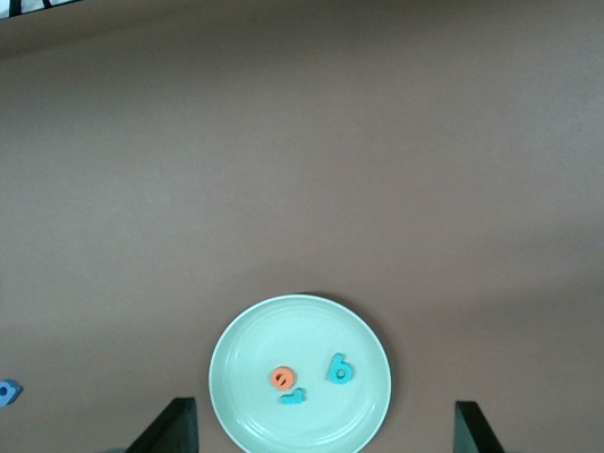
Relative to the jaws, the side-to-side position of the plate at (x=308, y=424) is 1.7 inches to the left.
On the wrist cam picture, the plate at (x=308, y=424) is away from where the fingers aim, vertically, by 7.0 inches down.
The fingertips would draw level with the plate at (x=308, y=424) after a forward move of 12.6 inches.
